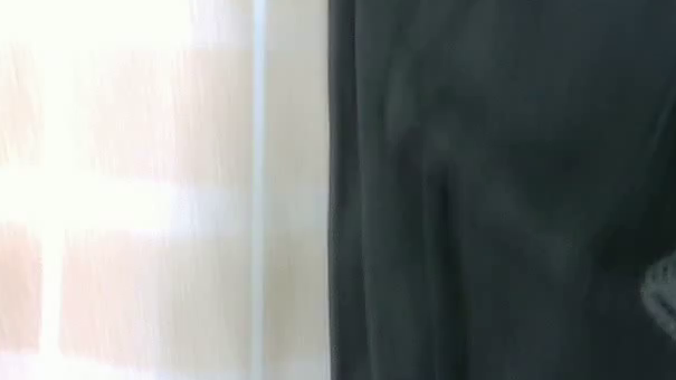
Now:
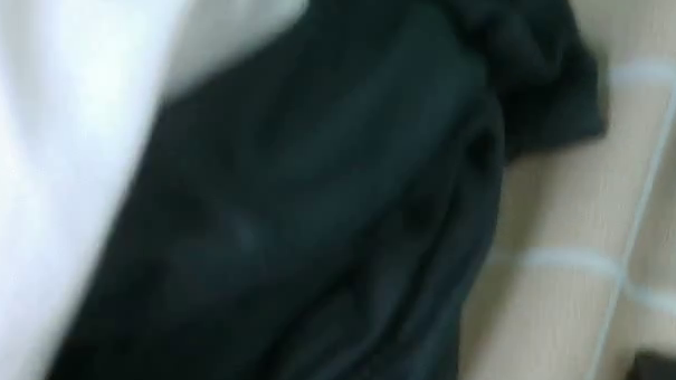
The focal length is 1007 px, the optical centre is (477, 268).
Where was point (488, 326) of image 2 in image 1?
out of view
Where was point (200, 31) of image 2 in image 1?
out of view
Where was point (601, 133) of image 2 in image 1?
out of view
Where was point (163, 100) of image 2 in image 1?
out of view
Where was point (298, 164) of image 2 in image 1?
out of view
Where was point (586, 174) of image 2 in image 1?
out of view
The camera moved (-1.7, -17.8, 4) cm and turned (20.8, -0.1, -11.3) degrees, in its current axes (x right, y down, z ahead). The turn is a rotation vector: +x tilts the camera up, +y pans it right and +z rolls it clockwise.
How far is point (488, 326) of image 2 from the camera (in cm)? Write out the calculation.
Same point in image 1: out of view, so can't triangulate
Depth ~ 19.5 cm
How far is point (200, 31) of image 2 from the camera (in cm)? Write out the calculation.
Same point in image 1: out of view, so can't triangulate
Depth ~ 13.0 cm
